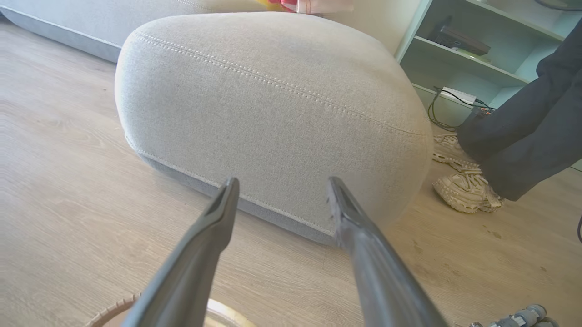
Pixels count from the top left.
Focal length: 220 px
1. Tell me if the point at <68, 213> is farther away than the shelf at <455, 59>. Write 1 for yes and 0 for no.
0
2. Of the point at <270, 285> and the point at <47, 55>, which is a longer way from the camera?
point at <47, 55>
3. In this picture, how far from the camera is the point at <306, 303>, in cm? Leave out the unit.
42
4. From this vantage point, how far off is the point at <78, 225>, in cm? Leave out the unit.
41
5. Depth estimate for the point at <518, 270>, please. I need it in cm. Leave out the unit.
63
